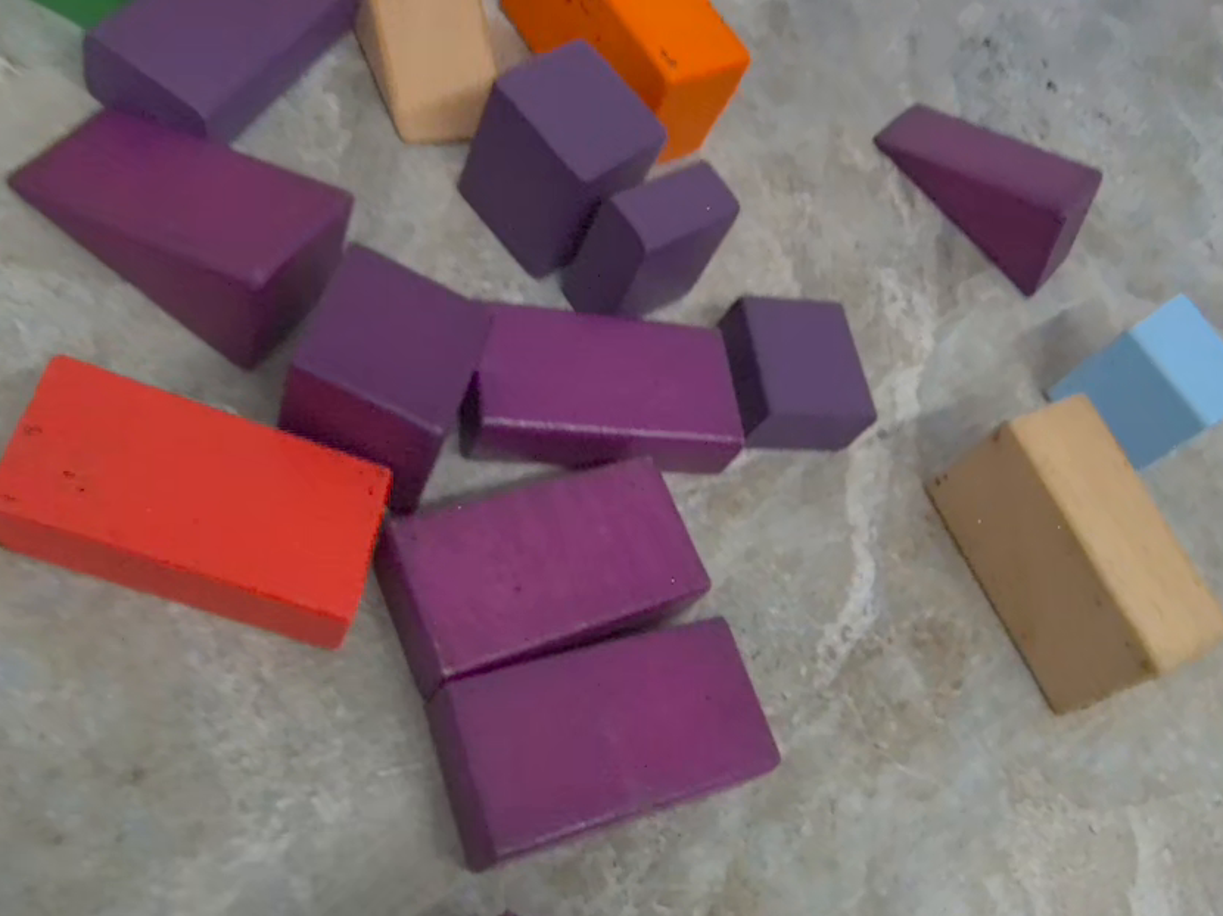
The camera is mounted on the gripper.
Measured across, the red block seen at 145,489 comes to 3.1 centimeters.
The distance separating the red block seen at 145,489 and the purple brick seen at 223,30 is roughly 10.3 centimeters.
The physical length of the red block seen at 145,489 comes to roughly 5.9 centimeters.
